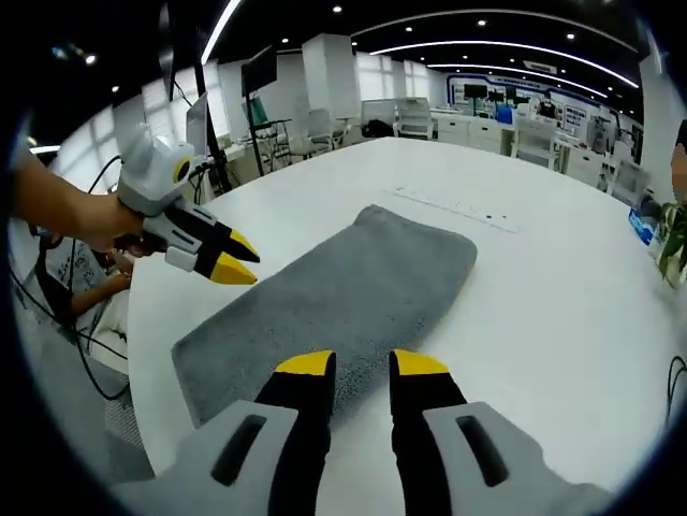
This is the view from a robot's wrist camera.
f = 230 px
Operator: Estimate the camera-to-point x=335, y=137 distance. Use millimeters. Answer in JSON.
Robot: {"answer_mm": 3207}
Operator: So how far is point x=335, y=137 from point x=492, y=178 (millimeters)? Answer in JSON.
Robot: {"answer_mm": 3212}
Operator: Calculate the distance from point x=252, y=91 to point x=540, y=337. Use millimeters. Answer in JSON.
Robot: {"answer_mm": 2162}
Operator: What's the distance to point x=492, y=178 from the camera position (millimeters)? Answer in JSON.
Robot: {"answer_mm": 499}
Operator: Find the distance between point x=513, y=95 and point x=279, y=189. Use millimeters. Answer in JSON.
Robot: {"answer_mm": 5989}
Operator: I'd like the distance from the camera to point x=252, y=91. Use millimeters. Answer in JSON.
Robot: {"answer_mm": 1410}
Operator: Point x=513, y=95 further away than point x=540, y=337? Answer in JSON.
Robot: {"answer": true}
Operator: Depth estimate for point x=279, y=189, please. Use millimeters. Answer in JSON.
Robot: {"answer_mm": 574}
